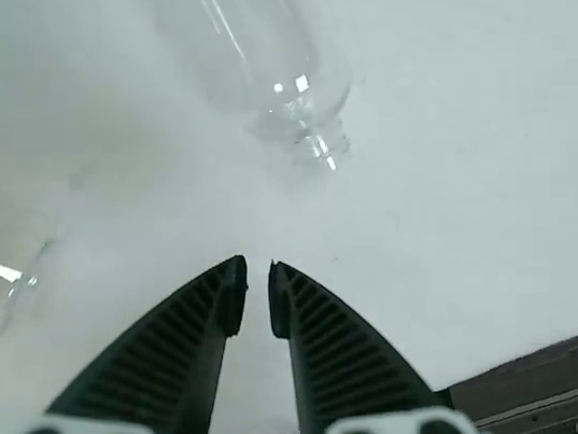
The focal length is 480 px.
Operator: dist point (183,317) to point (4,386) (mm)? A rough figure will do. Return JSON.
Robot: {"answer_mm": 162}
Operator: Depth check: which is nearer the camera, point (4,386) or point (183,317)? Return JSON.
Robot: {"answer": "point (183,317)"}
Operator: Let me know the depth of point (430,400). [mm] A rough figure will do. Return JSON.
Robot: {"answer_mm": 87}
Operator: Estimate depth: point (6,178). [mm] A rough figure will do. Return JSON.
Robot: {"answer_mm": 182}
